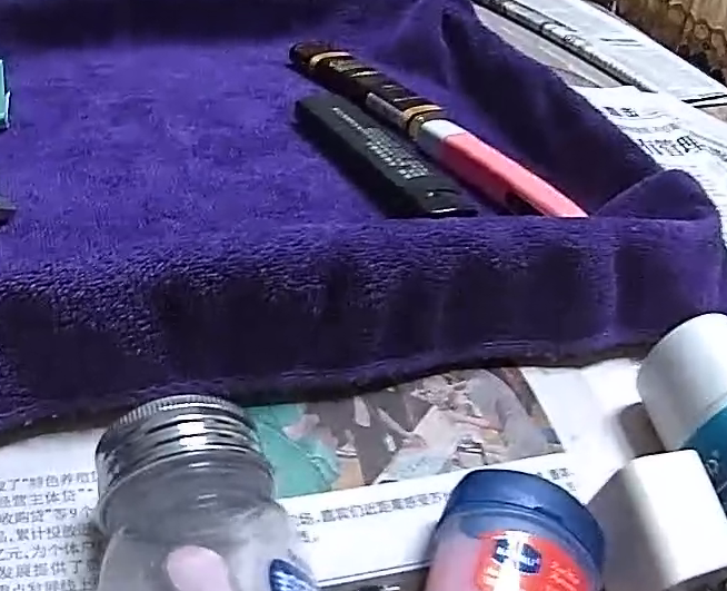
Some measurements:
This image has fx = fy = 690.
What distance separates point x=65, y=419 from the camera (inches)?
5.3 in
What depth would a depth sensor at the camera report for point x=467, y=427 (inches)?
6.4 in
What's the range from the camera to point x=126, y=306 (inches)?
5.0 in
